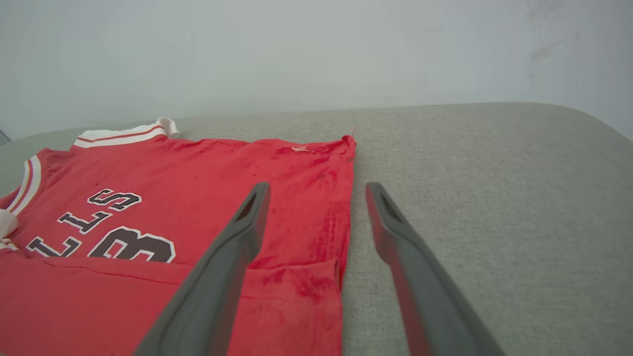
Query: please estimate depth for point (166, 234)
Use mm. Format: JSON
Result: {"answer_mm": 207}
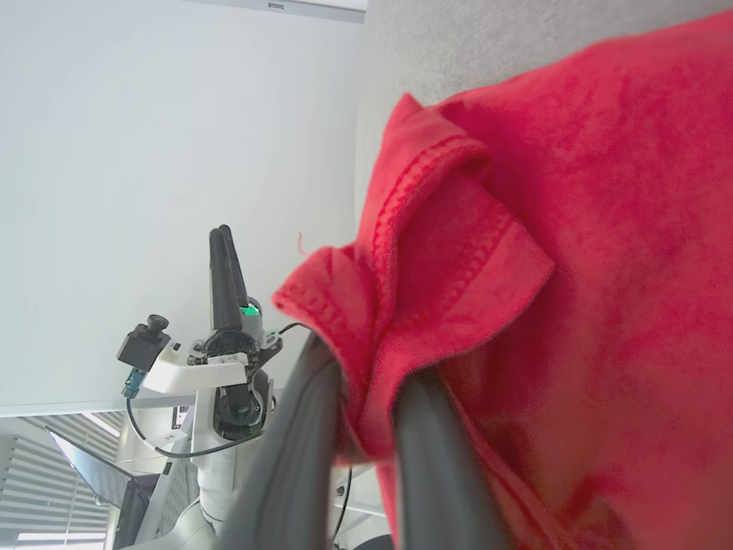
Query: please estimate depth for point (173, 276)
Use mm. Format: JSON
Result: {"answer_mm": 749}
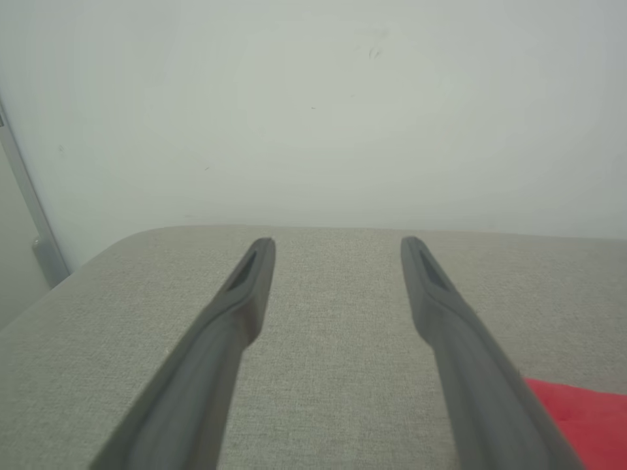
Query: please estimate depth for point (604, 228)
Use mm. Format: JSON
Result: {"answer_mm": 604}
